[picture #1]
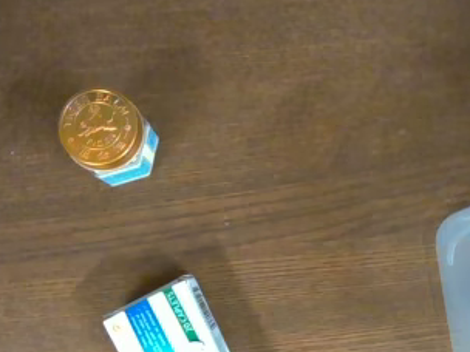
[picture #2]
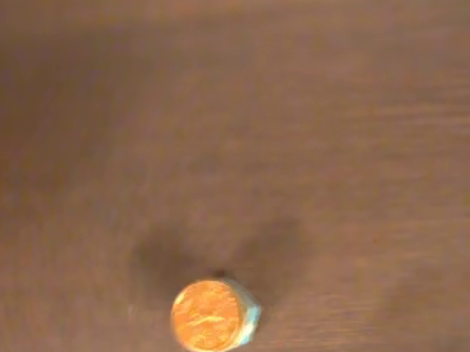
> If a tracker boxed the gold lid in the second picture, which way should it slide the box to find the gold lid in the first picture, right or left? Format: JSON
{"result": "left"}
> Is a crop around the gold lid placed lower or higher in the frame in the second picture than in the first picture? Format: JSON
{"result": "lower"}
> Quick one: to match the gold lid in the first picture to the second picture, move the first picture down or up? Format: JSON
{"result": "down"}
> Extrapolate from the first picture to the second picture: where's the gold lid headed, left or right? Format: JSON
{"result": "right"}
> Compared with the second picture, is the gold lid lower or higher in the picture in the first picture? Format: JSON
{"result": "higher"}
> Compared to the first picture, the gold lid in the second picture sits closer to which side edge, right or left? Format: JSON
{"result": "right"}
